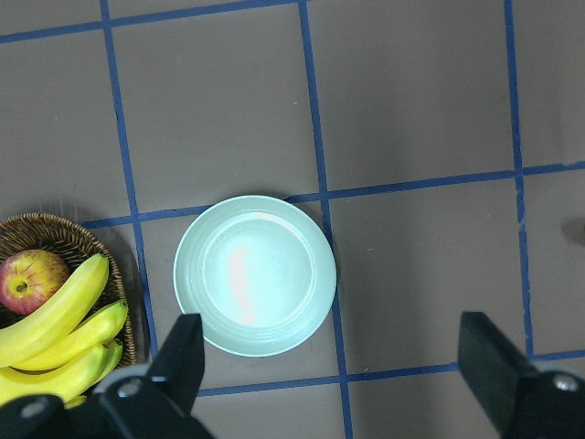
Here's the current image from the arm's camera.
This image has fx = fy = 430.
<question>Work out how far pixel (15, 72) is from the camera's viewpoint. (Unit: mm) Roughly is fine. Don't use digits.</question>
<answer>Five hundred seventeen millimetres</answer>
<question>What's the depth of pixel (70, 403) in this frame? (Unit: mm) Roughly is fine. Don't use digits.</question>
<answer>Four hundred seventy-one millimetres</answer>
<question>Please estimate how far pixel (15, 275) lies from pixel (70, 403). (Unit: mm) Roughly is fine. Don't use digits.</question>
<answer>One hundred fifty-four millimetres</answer>
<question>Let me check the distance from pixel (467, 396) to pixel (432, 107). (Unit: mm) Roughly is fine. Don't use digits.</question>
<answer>Three hundred sixty-eight millimetres</answer>
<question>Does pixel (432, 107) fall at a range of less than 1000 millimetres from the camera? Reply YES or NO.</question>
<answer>YES</answer>
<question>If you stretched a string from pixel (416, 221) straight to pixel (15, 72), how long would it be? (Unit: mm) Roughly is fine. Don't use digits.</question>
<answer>Five hundred twenty-two millimetres</answer>
